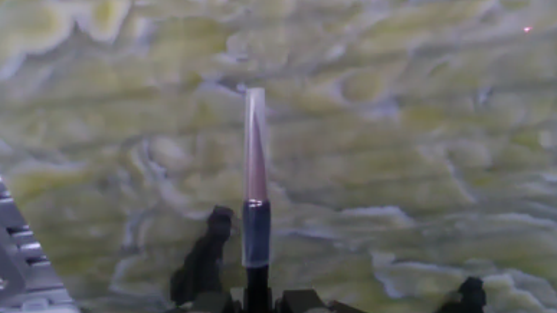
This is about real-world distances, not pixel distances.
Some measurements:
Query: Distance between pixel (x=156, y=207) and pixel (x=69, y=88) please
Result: 127 mm
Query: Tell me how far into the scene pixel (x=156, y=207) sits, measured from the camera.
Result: 507 mm
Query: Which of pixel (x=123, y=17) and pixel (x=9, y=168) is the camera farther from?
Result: pixel (x=9, y=168)
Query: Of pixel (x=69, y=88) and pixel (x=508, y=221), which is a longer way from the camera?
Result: pixel (x=508, y=221)
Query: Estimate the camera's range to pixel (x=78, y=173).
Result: 476 mm
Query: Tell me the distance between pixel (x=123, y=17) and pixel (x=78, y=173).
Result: 142 mm
